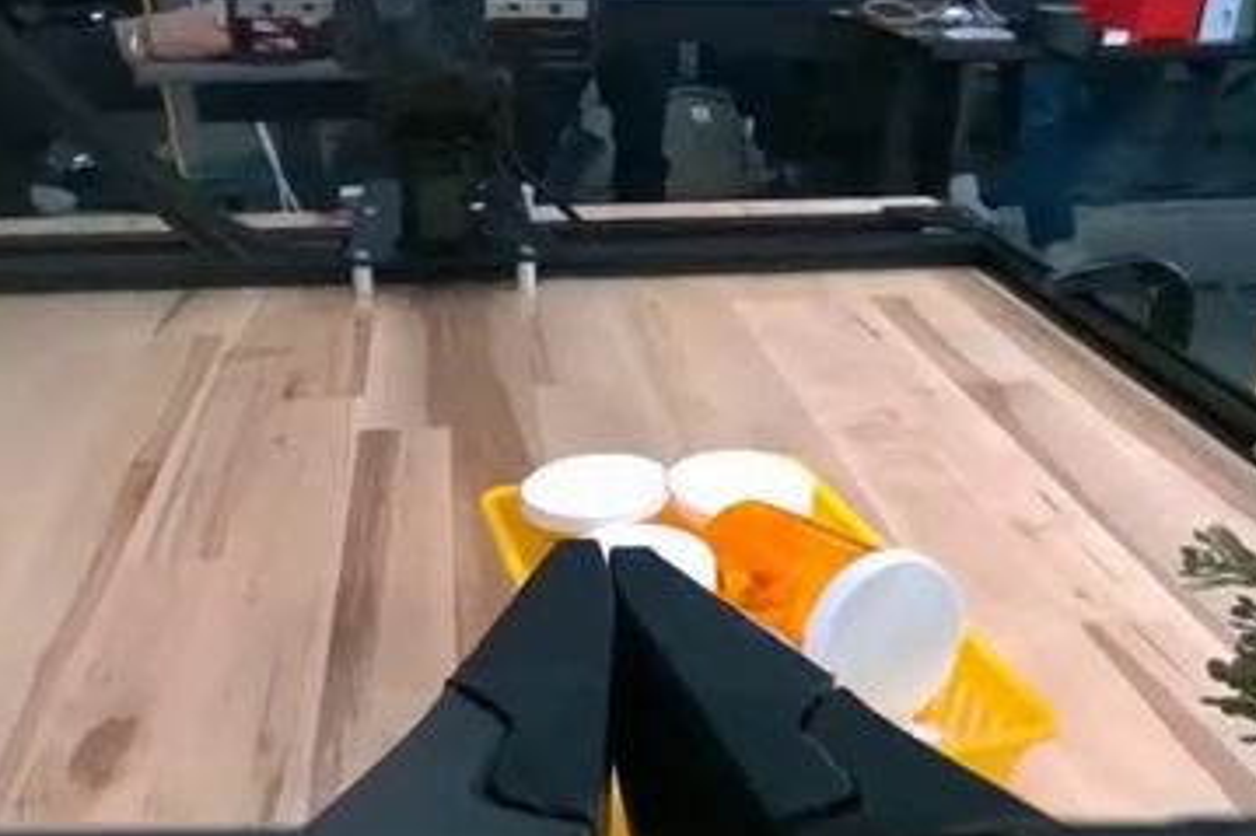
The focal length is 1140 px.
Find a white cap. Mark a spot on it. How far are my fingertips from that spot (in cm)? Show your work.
Where the fingertips would meet: pixel (623, 587), depth ≈ 10.9 cm
White cap: pixel (589, 491), depth ≈ 35.2 cm
Ahead = object depth - fingertip depth = 35.2 - 10.9 = 24.3 cm
Right of the fingertips ≈ 1.3 cm
Down from the fingertips ≈ 1.2 cm
Total distance = sqrt(ahead^2 + right^2 + down^2) = sqrt(24.3^2 + 1.3^2 + 1.2^2) = 24.4 cm
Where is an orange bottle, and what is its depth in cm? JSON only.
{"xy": [778, 547], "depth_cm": 33.3}
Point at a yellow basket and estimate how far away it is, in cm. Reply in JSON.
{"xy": [995, 718], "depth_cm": 29.4}
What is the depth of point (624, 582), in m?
0.096
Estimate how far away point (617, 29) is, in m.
1.248
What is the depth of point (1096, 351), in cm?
63.8
